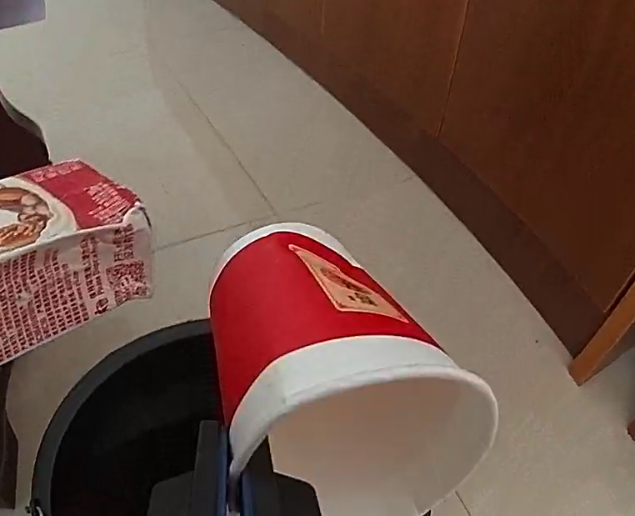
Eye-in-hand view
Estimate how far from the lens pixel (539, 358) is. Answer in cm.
Its depth is about 66.6 centimetres.
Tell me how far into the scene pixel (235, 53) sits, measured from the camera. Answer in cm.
Depth: 121.7 centimetres.
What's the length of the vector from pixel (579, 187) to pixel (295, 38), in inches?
30.9 inches
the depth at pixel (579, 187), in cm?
It's 58.0 centimetres away.
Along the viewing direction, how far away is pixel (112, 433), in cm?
Looks like 34.1 centimetres.
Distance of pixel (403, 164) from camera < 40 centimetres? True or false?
False
